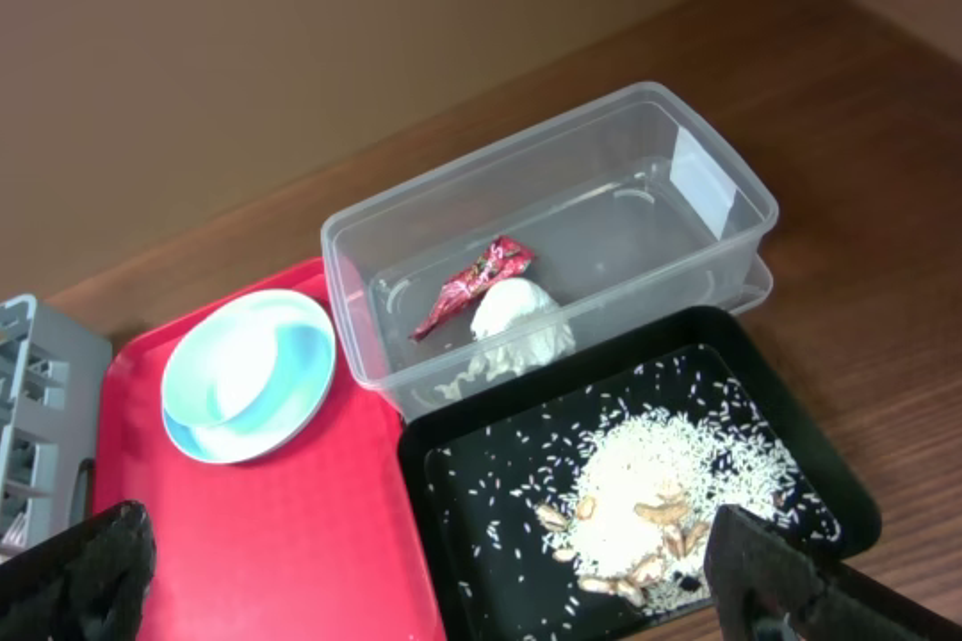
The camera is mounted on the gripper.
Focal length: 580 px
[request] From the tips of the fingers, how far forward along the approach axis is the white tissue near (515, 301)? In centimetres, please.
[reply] Around 36.5 centimetres.
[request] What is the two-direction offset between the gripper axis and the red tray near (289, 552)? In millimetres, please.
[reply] Left by 113 millimetres; down by 289 millimetres.
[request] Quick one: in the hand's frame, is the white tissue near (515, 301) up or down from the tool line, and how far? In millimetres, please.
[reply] Down by 113 millimetres.
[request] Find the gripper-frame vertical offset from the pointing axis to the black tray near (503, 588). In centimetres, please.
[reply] Down by 26.5 centimetres.
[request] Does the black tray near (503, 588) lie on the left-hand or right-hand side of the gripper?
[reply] Right.
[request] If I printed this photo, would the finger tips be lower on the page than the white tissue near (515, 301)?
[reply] Yes.
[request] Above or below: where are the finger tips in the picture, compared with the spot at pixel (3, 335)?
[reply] Below.
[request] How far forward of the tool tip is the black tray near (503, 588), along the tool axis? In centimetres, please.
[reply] Around 21.5 centimetres.
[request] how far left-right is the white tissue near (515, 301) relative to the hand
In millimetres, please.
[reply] Right by 68 millimetres.
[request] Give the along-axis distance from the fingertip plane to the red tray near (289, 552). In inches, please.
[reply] Around 10.5 inches.
